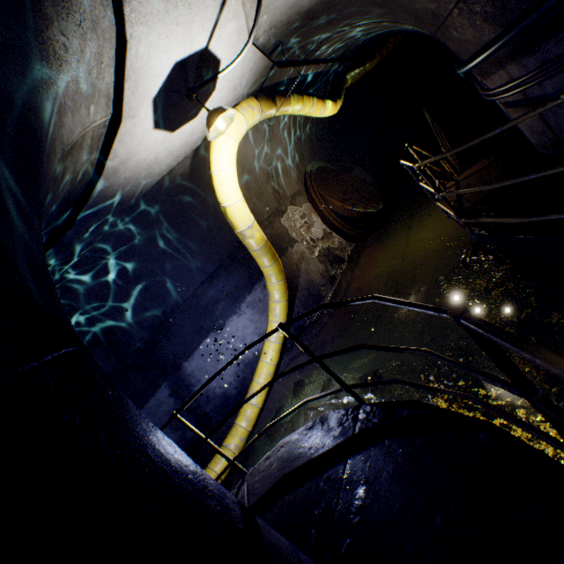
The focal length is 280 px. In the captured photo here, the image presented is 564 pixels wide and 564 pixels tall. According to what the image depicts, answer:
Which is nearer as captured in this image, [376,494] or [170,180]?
[376,494]

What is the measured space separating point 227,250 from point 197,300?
1312 mm

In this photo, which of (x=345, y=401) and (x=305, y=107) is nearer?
(x=345, y=401)

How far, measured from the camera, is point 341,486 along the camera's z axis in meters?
2.44

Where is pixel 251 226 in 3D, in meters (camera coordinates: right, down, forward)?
(-0.53, -0.95, 4.88)

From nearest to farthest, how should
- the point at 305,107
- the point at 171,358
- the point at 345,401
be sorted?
the point at 345,401
the point at 305,107
the point at 171,358

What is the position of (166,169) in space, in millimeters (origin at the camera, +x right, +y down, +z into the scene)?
(-1776, -1735, 4355)

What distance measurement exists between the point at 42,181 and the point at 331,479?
3.30 m

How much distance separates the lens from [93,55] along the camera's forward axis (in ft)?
6.85

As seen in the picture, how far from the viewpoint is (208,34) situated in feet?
9.21

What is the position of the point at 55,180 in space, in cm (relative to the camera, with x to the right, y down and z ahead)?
(-190, -86, 237)

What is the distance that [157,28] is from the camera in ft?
7.52

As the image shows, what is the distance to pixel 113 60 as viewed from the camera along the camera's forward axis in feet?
7.61

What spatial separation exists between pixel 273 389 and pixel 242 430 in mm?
1097

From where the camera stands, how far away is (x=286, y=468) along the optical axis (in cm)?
315

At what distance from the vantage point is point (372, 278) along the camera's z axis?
24.2ft

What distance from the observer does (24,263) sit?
1.32 metres

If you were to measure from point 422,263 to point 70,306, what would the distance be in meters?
7.15

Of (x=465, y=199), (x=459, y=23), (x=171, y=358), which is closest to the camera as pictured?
(x=459, y=23)

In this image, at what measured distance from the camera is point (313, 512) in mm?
2459

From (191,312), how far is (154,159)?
135 inches

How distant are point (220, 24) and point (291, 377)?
5996 mm

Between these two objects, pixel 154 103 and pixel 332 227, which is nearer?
pixel 154 103
